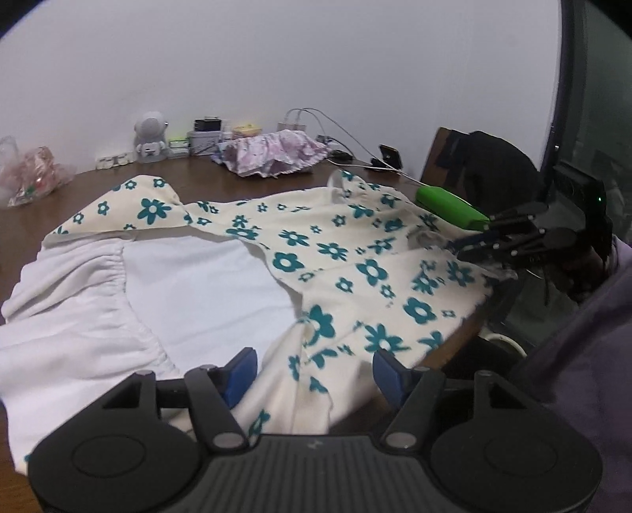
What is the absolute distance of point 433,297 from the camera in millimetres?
256

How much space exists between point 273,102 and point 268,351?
0.86 m

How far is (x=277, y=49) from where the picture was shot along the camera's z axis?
673mm

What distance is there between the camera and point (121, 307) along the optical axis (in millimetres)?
179

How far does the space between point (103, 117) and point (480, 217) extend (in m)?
0.88

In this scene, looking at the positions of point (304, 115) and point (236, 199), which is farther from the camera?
point (304, 115)

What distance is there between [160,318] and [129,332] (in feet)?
0.09

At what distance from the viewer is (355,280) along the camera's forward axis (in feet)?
0.82

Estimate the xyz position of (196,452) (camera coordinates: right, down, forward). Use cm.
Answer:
(-2.7, 3.8, 5.4)

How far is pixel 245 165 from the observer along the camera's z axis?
19.22 inches

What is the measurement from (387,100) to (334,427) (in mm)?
1252

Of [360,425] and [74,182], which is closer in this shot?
[360,425]

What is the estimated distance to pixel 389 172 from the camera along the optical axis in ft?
2.47

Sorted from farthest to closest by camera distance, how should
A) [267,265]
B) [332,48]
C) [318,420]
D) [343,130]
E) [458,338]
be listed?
[343,130], [332,48], [267,265], [458,338], [318,420]

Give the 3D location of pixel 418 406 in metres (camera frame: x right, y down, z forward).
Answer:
(0.029, 0.035, 0.075)

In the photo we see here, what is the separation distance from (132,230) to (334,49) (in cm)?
94.7

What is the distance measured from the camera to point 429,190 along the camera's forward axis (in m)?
0.52

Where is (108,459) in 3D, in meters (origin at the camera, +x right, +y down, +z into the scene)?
(-0.045, 0.038, 0.043)

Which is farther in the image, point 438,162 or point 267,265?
point 438,162

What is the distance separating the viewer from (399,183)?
650mm

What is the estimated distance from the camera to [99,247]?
0.699 feet

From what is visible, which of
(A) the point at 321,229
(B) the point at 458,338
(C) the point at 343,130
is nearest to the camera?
(B) the point at 458,338

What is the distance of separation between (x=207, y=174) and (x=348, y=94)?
69.9 cm
